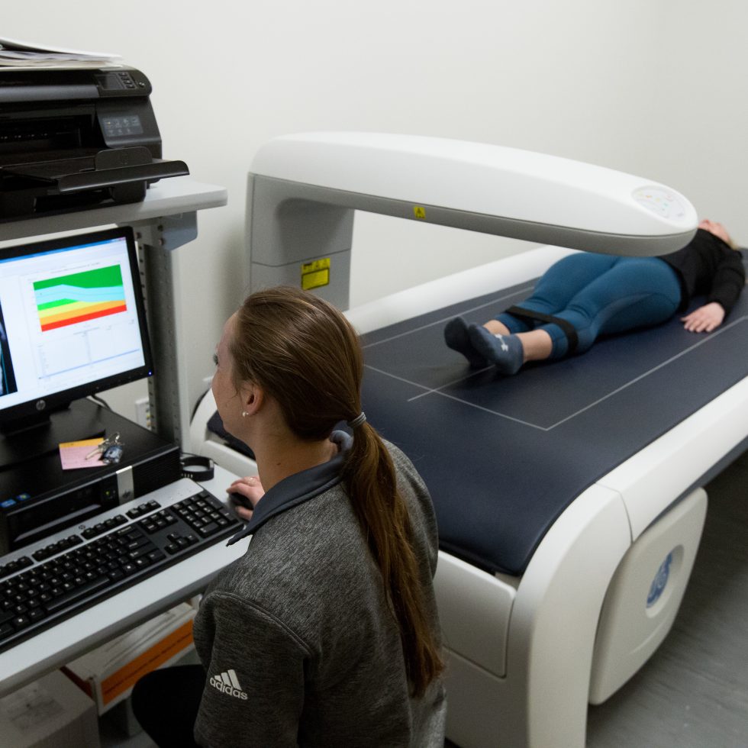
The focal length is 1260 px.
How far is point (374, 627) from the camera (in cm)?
189.2
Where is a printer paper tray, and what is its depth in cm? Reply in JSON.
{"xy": [94, 175], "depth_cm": 211.5}
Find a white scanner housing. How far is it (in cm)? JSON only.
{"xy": [442, 196], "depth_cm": 272.3}
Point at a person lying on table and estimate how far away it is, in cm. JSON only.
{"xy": [607, 301], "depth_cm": 343.6}
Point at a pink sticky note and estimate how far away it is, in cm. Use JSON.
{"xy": [80, 454], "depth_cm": 237.1}
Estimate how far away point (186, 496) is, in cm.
239.1
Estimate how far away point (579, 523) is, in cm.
249.6
